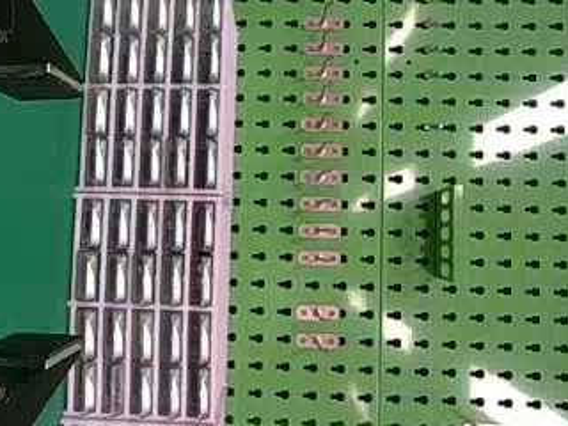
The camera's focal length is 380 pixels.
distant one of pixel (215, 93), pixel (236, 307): Pixel (236, 307).
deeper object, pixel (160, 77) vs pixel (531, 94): Pixel (531, 94).
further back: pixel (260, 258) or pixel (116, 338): Pixel (260, 258).
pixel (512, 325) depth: 705 mm.
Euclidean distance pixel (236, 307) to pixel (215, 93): 375 mm.
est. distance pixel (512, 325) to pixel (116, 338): 670 mm.
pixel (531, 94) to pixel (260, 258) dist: 589 mm.
